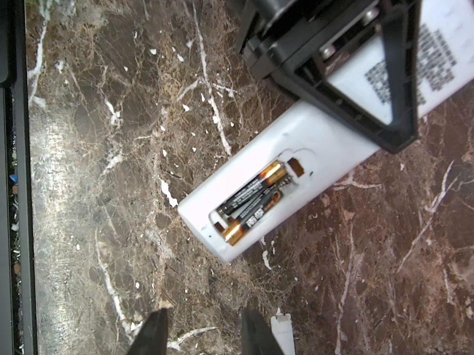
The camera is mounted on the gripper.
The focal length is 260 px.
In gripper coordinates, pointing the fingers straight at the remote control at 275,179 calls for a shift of 4 cm right and 2 cm up.
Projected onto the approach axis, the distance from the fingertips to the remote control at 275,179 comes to 7 cm.
